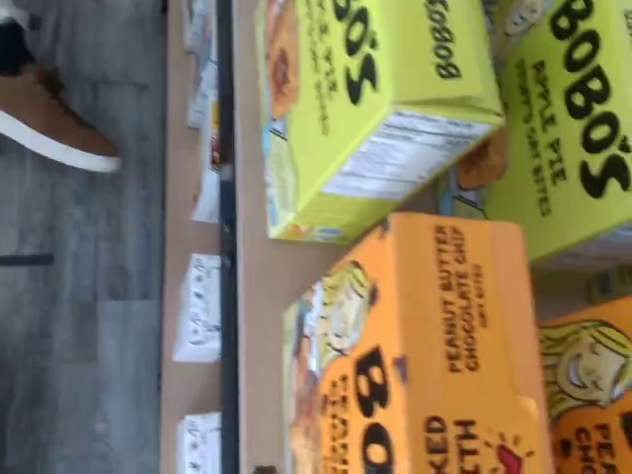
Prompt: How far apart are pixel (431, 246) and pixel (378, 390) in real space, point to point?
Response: About 0.049 m

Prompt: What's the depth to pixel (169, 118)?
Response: About 1.089 m

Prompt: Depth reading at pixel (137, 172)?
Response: About 1.114 m

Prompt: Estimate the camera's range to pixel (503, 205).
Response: About 0.316 m

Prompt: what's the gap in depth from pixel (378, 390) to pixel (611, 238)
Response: About 0.071 m

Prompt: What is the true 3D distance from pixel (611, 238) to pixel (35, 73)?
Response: About 0.989 m

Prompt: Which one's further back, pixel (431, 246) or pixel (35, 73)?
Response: Pixel (35, 73)

